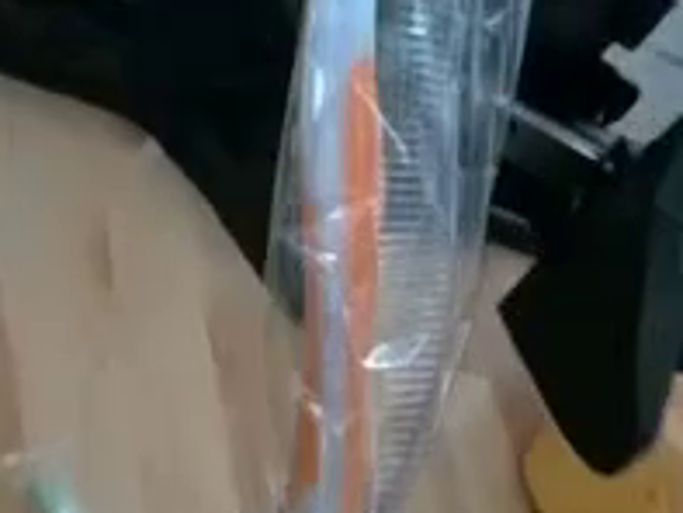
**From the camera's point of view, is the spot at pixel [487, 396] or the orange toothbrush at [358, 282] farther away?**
spot at pixel [487, 396]

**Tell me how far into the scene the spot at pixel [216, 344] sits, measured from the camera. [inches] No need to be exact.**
19

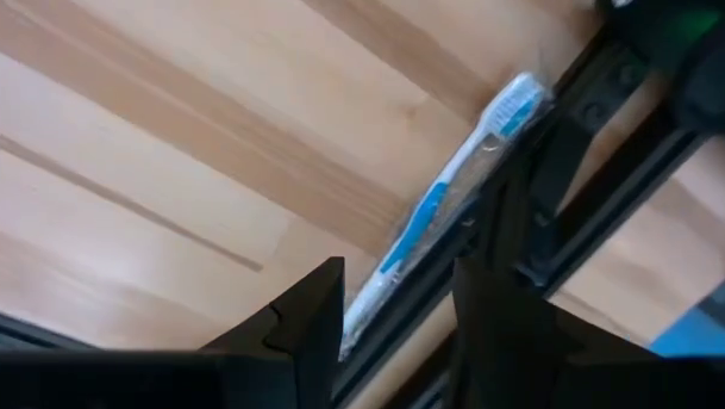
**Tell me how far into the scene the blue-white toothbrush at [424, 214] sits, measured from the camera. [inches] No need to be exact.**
8

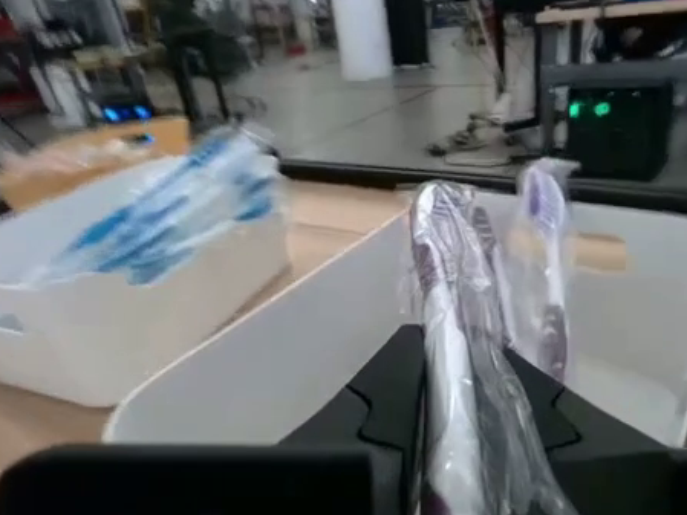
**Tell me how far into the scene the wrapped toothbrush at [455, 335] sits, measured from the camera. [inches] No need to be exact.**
3

